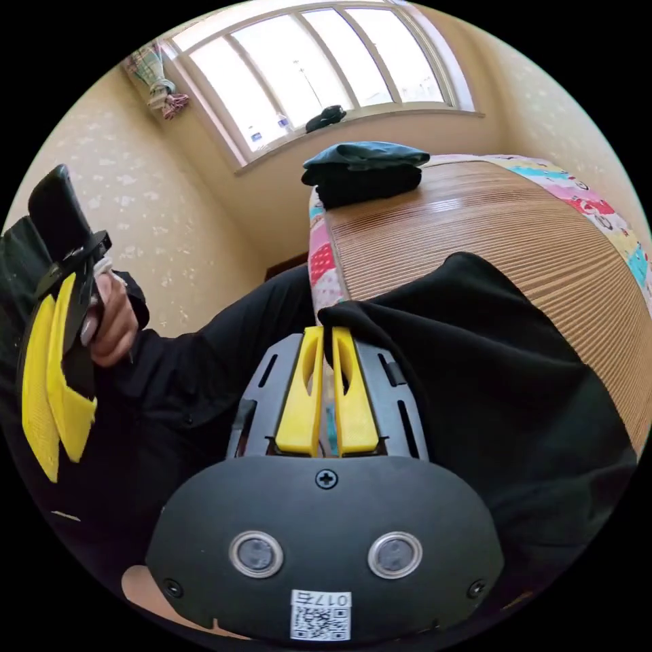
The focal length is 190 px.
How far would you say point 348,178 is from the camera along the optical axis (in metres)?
0.405

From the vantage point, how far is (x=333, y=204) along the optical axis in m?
0.477

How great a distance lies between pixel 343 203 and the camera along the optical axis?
46.9 centimetres

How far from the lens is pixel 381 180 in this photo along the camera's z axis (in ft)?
1.291
